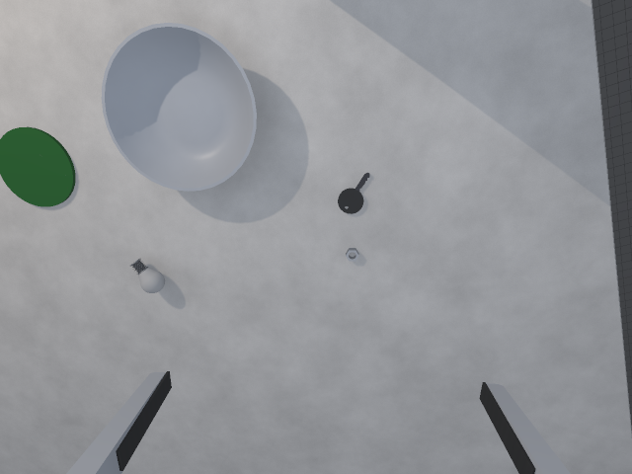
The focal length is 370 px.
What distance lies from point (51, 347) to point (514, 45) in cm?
64.1

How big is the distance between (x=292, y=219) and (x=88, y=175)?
0.754 feet

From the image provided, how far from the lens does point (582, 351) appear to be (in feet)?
1.393

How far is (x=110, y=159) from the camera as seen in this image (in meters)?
0.394

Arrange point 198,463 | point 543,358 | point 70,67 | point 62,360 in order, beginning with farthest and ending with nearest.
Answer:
point 198,463
point 62,360
point 543,358
point 70,67

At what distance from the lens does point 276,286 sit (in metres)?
0.431

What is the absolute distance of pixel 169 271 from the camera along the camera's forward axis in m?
0.436

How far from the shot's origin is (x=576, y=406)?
45.2 cm

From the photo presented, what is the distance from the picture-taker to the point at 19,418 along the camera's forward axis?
1.795 feet

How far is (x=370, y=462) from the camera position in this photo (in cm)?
51.5

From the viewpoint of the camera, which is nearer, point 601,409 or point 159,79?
point 159,79

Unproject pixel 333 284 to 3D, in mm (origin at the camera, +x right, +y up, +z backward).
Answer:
(20, -55, -423)

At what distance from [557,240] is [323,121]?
27.2 centimetres

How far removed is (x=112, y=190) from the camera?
406mm

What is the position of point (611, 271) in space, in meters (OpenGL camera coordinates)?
(0.313, -0.036, -0.388)

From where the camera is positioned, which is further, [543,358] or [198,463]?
[198,463]

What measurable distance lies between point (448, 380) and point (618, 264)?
0.922 m
